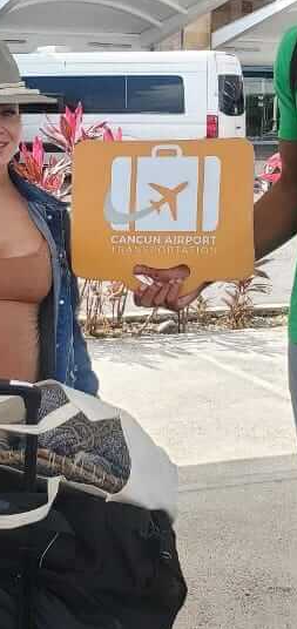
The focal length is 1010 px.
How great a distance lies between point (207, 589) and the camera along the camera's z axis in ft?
10.3

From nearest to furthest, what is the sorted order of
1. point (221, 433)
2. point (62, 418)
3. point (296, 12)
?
point (62, 418), point (221, 433), point (296, 12)

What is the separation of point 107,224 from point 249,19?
19.8 metres

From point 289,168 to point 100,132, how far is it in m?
5.71

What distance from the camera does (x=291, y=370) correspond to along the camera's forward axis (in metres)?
1.98

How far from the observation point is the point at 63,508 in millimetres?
1637

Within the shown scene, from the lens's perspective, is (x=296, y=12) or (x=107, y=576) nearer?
(x=107, y=576)

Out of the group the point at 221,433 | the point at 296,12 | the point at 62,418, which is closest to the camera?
the point at 62,418

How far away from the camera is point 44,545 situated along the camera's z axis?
5.11 ft

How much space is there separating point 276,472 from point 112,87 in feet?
48.1

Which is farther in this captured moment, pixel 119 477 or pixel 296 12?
pixel 296 12

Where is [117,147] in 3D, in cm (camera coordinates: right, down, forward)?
(-6, -32, 192)

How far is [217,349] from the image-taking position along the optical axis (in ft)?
21.2

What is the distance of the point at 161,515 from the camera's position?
1747 millimetres

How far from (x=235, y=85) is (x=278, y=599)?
15.8 m

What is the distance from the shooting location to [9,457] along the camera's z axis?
5.39 ft

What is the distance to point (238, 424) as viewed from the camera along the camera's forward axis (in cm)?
483

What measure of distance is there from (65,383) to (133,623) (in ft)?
1.91

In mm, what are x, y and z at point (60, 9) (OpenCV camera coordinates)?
(-1706, -5897, 19096)

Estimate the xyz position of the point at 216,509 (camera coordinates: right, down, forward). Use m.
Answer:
(0.25, 0.71, 3.75)

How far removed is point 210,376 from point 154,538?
410cm

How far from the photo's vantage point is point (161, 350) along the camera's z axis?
6429 mm

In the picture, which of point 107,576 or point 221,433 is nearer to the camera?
point 107,576
